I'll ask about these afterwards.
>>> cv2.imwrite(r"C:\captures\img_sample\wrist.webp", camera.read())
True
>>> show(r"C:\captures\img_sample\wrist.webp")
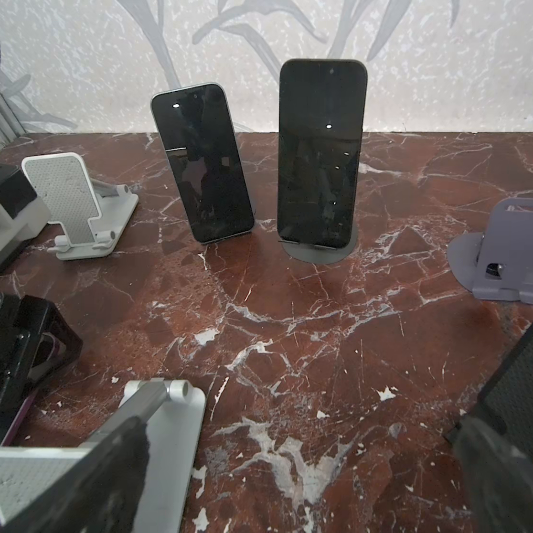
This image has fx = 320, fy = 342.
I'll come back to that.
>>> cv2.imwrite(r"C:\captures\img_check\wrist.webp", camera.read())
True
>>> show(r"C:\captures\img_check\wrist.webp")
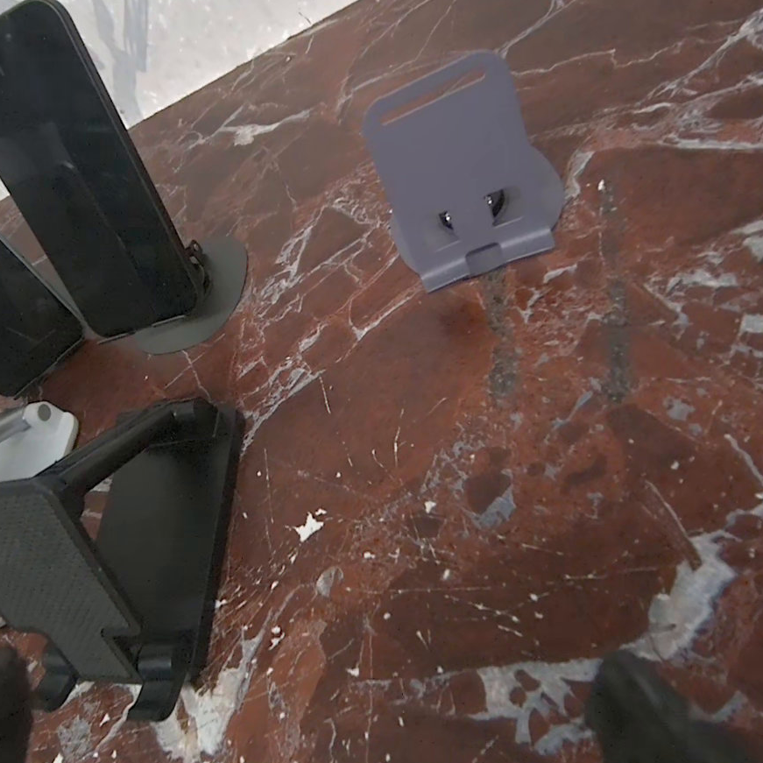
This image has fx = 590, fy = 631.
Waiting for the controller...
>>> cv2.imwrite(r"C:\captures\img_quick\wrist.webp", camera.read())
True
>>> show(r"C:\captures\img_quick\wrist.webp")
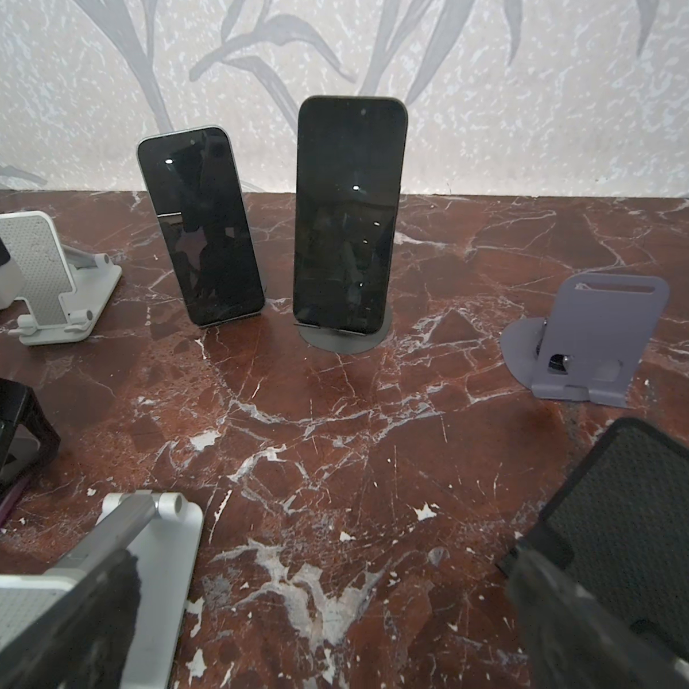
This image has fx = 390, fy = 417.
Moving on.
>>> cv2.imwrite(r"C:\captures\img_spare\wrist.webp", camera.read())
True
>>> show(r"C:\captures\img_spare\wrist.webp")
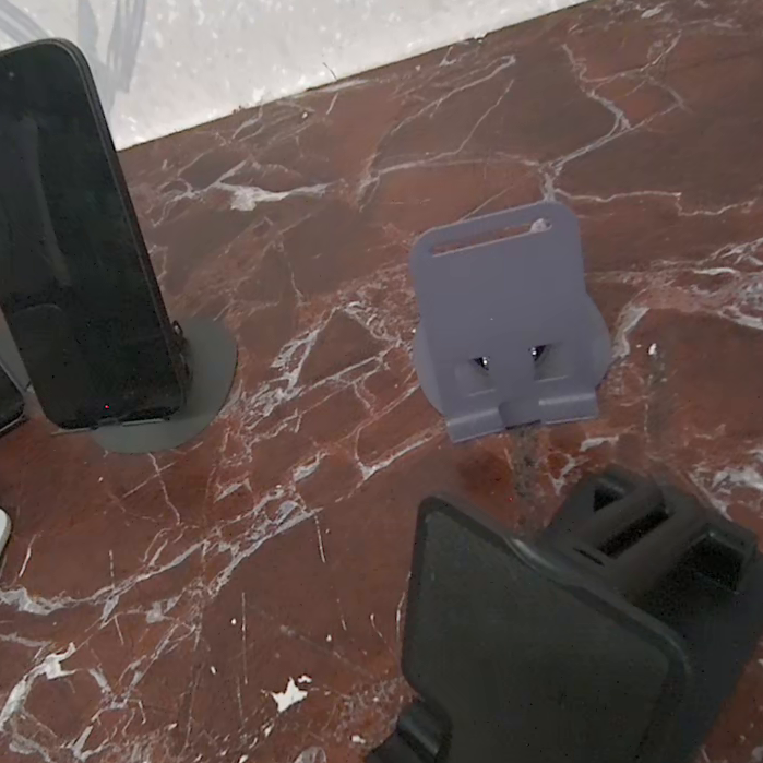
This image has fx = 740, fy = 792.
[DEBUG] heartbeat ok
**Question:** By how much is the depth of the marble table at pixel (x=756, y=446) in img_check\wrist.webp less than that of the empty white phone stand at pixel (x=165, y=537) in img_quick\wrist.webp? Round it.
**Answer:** 4 centimetres

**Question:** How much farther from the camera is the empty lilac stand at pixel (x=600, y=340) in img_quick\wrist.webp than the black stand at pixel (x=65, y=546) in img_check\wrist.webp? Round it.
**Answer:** 6 centimetres

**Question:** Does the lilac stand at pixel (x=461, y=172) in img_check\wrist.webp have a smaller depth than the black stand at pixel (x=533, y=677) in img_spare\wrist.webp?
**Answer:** no

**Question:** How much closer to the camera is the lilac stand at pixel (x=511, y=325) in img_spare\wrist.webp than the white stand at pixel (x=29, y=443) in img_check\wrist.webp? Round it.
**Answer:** 7 centimetres

